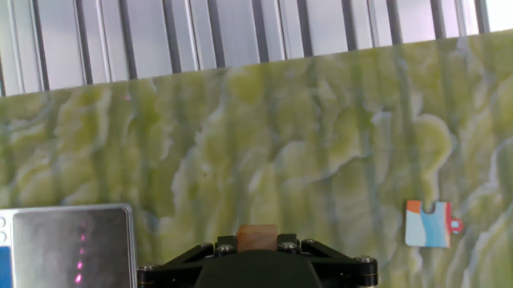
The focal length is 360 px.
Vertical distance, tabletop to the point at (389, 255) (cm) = 0
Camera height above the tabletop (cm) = 32
